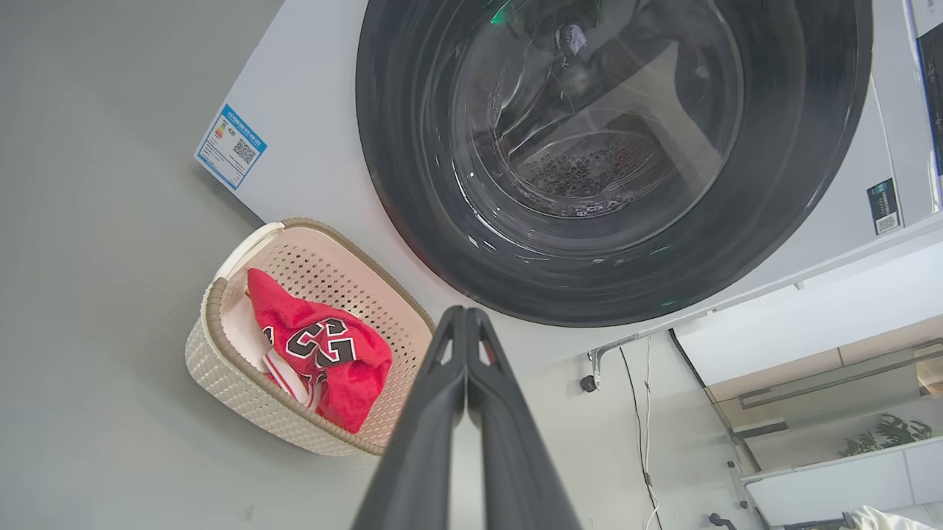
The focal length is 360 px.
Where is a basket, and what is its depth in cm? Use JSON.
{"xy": [322, 269], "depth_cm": 50.5}
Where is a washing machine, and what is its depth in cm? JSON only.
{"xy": [600, 164], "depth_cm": 43.0}
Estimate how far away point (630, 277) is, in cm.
43.2
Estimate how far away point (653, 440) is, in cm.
168.1
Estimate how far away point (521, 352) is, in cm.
58.9
